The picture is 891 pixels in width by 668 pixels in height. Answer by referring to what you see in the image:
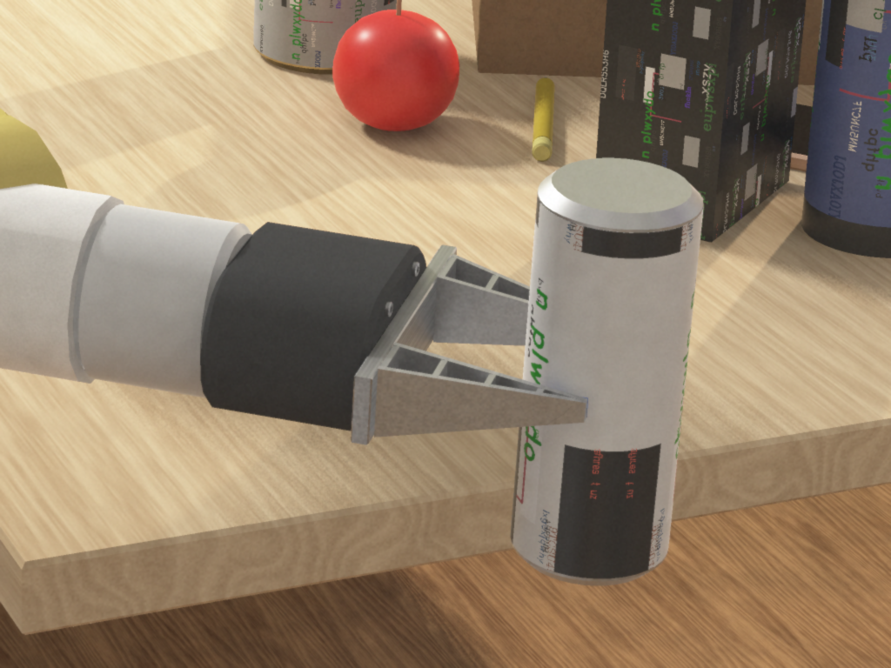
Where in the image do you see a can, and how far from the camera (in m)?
(612, 358), 1.045 m

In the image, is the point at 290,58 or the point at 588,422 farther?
the point at 290,58

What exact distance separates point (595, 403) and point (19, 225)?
0.201m

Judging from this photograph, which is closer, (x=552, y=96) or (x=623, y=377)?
(x=623, y=377)

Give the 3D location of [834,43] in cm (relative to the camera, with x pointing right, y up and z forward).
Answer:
(17.3, 12.9, 145.9)

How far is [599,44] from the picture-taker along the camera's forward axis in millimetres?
1683

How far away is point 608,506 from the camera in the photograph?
1.068 m

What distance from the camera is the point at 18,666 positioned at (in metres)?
2.499

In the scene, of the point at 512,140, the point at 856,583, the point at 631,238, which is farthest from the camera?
the point at 856,583

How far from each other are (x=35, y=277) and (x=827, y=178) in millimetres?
507

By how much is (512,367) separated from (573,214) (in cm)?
32.7

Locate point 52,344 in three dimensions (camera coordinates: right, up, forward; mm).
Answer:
(-130, -3, 1088)

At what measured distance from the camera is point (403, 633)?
2.574 metres

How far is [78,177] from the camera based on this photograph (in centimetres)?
152.8

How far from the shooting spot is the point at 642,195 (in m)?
1.041

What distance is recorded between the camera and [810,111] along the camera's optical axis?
5.357ft

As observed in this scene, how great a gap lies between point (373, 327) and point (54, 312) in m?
0.109

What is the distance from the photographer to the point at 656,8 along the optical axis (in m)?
1.461
